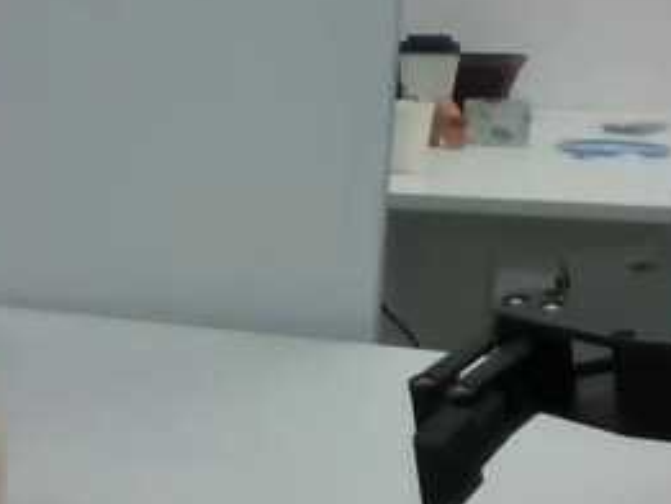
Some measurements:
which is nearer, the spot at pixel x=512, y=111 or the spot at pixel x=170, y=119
the spot at pixel x=170, y=119
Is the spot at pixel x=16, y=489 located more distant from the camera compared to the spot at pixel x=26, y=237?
nope
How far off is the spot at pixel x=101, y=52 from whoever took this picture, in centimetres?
76.1 cm
